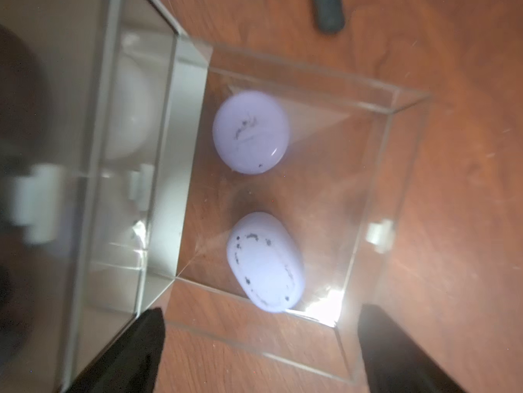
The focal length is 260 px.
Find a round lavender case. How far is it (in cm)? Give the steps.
Pixel: (252, 123)
Endpoints: (212, 132), (289, 132)
Span in pixels = 289 − 212 = 77 px
Real span ≈ 4.9 cm
Depth = focal length × real span / span in pixels = 260 × 4.9 / 77 = 16.5 cm
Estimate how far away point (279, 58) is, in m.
0.18
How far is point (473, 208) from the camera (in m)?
0.17
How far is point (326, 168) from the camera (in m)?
0.18
